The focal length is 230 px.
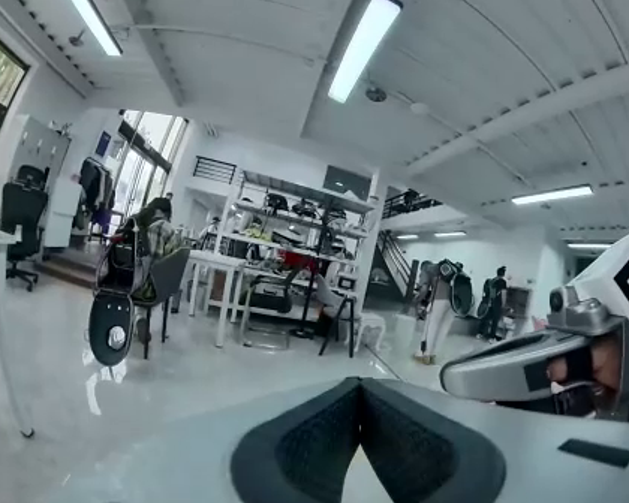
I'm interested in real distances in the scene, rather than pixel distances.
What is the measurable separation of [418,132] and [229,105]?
2798mm

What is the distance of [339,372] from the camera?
1864 mm

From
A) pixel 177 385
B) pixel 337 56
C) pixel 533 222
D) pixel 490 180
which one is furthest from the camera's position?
pixel 533 222

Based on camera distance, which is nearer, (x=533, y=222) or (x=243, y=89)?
(x=243, y=89)

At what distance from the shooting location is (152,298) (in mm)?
1403

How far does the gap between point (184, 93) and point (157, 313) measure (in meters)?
3.146

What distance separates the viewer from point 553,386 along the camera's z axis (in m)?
0.076

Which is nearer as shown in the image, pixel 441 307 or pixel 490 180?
pixel 441 307

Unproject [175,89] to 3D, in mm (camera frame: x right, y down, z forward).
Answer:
(-2074, -2327, 2734)

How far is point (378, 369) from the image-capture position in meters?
2.013

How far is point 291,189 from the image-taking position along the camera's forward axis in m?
3.163

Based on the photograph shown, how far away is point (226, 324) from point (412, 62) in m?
3.355

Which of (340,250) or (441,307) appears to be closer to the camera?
(441,307)

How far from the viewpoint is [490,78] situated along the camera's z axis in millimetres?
1412

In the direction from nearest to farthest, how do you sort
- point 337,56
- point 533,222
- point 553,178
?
point 337,56, point 553,178, point 533,222

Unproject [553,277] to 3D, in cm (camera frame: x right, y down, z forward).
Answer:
(522.9, 52.1, 332.1)

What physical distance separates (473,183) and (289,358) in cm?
394.9

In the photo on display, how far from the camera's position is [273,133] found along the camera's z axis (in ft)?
11.131

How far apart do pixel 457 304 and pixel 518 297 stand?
3.027 metres

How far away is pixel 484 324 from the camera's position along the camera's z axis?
3.870m

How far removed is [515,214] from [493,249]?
1.043 meters

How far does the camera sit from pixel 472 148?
2.427 metres

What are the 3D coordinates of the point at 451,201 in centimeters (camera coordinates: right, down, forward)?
(267.1, -104.0, 391.9)
